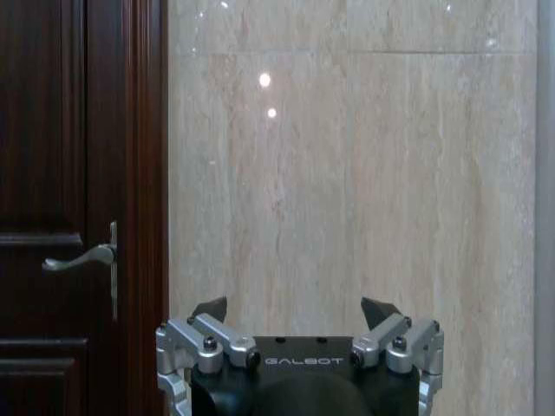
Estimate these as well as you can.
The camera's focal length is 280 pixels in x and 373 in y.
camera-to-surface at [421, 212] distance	380 mm
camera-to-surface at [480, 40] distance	378 mm
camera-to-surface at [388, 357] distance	128 mm
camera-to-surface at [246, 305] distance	384 mm
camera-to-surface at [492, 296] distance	378 mm
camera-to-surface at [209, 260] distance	385 mm
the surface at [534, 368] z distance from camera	374 mm
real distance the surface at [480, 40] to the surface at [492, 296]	265 mm
